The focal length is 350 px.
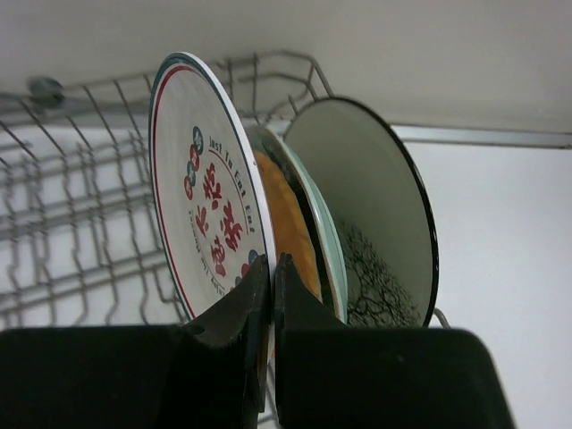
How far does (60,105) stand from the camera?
13.87 inches

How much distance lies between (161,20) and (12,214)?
0.254 metres

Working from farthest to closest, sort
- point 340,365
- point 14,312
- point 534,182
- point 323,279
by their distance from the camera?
point 534,182 > point 14,312 > point 323,279 > point 340,365

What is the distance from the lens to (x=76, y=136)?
1.356 feet

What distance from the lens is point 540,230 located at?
0.428 metres

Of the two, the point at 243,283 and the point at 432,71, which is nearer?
the point at 243,283

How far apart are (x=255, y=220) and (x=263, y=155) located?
0.097 metres

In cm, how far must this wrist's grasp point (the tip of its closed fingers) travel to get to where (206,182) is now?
8.0

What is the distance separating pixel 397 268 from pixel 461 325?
0.191 metres

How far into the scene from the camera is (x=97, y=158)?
0.404 m

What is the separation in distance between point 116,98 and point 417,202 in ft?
1.222

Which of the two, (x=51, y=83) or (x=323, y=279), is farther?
(x=51, y=83)

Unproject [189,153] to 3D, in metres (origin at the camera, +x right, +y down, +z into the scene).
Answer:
(-0.060, -0.039, 0.216)

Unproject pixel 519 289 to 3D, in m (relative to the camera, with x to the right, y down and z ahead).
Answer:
(0.260, 0.081, 0.392)

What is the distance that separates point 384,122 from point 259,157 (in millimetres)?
88

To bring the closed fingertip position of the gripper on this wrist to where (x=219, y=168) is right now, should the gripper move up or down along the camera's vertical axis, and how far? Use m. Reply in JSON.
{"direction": "up", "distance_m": 0.045}

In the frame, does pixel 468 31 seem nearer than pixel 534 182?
Yes

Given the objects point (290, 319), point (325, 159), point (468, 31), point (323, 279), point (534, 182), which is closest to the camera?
point (290, 319)

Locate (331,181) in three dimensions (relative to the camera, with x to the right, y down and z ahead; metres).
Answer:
(0.035, -0.028, 0.286)

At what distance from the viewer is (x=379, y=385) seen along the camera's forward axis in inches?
1.19

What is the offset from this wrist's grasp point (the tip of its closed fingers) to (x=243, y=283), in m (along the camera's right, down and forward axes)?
(-0.008, 0.001, -0.041)

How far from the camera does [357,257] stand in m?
0.283

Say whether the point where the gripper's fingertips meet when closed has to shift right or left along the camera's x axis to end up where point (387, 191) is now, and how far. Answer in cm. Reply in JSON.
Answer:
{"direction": "right", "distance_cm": 6.9}

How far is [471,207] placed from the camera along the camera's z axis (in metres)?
0.429

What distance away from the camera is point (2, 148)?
0.381 meters

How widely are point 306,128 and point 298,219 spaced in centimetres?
10.6

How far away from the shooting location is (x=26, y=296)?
0.338 metres
